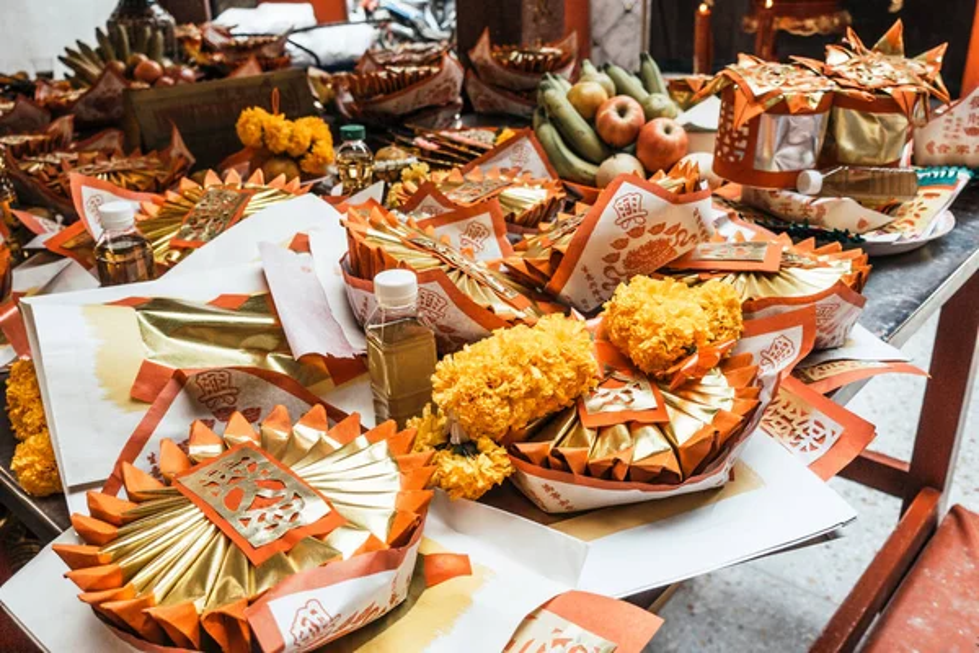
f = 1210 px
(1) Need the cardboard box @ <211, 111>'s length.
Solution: 27.7 centimeters.
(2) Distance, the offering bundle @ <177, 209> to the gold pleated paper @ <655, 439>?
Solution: 66.1 centimeters.
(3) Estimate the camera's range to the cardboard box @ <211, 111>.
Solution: 178.3 centimeters.
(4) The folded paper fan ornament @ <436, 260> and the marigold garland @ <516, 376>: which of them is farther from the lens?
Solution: The folded paper fan ornament.
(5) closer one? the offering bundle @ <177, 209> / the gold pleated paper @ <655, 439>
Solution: The gold pleated paper.
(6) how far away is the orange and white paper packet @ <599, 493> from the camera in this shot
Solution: 90.5 centimeters.
